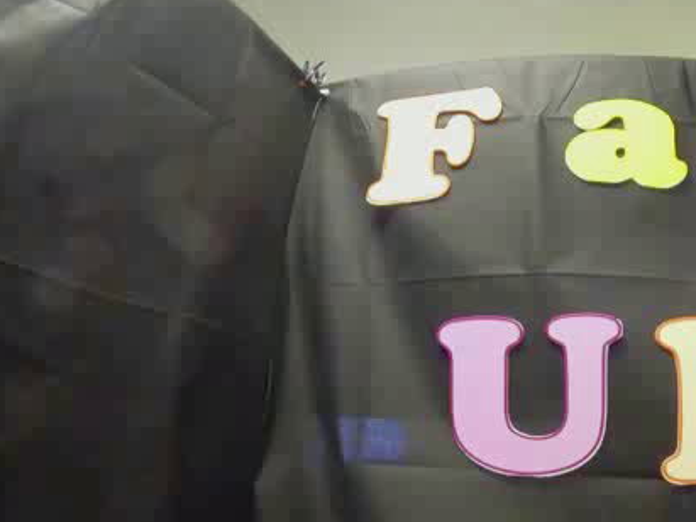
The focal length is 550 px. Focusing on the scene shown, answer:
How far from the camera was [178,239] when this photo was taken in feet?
2.652

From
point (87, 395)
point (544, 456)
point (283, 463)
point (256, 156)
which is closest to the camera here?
point (87, 395)

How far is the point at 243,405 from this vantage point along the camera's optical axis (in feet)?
2.870

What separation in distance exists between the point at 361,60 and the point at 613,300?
1.242 meters

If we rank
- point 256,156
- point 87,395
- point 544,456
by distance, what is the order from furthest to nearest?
point 256,156
point 544,456
point 87,395

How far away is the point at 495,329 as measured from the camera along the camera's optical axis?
854 millimetres

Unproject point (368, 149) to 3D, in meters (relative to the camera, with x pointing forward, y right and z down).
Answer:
(1.238, 0.038, -0.297)

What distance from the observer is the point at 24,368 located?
48.8 centimetres

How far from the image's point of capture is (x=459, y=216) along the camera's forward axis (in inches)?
40.14

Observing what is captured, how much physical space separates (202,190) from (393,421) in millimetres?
553

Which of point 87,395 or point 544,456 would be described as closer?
point 87,395

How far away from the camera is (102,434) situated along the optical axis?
56.4 centimetres

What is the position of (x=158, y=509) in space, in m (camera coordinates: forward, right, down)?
(0.609, -0.268, 0.346)

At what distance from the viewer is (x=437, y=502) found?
745 mm

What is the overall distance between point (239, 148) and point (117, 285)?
49.1 cm

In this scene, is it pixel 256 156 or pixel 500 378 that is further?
pixel 256 156

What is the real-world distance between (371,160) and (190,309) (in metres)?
0.604

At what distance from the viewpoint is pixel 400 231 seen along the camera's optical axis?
41.66 inches

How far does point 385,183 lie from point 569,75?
0.534 m

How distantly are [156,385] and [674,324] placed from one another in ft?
2.553

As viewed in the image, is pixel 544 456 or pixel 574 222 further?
pixel 574 222

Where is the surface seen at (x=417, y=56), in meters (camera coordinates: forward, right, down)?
(1.674, 0.189, -0.787)

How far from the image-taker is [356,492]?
2.671ft
